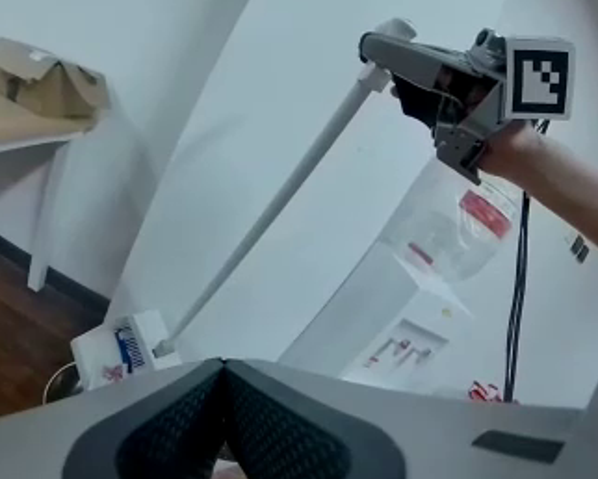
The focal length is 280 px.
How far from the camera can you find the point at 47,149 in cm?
65.6

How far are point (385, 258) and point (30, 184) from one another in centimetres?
126.4

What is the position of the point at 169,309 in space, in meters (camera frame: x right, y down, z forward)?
(-0.349, 0.201, 0.710)

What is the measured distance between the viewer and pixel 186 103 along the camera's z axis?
71.1cm

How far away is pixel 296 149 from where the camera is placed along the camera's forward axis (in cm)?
59.2

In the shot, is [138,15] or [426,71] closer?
[426,71]

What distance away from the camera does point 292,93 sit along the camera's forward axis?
0.54 meters

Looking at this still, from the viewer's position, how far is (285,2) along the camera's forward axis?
462mm

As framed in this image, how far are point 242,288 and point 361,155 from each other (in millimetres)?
438

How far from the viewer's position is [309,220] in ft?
2.18

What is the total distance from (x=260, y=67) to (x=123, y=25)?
0.52 metres

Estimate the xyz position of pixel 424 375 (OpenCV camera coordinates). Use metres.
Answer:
(0.651, 0.686, 1.366)

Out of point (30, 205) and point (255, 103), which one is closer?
point (255, 103)

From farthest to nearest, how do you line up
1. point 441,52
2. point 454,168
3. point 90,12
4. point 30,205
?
point 30,205 → point 90,12 → point 454,168 → point 441,52

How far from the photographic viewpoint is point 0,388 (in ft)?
1.59

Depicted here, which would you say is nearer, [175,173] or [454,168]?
[454,168]

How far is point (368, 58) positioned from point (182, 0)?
28.54 inches

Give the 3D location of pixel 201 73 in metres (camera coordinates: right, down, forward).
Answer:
(-0.263, -0.482, 0.684)

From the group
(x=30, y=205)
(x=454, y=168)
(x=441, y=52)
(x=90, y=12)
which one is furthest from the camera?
(x=30, y=205)

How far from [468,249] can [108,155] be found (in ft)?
3.73

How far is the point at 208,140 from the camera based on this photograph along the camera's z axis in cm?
54.9

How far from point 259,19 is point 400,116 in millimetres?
371

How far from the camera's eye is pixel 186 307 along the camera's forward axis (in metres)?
0.71
